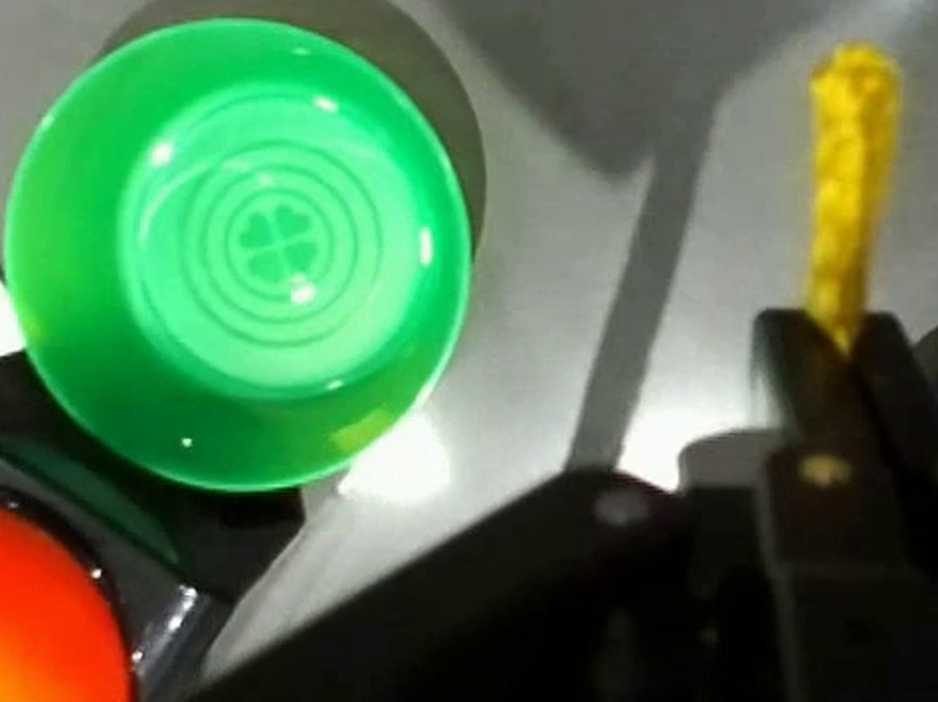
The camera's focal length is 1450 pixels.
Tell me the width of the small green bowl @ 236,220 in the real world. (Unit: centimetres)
12.0 centimeters.
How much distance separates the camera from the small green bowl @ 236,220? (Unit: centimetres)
39.5 centimeters.
